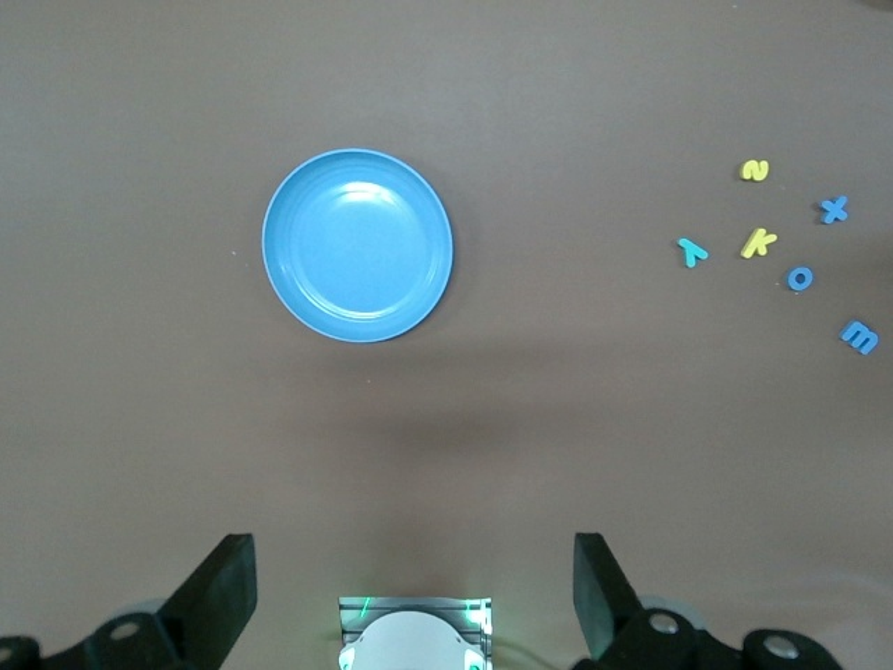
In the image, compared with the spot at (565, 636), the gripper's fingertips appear higher.
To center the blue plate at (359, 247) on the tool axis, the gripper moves 8.7 cm left and 12.4 cm up.
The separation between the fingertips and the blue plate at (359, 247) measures 44.4 cm.
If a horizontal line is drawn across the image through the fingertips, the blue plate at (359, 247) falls above it.
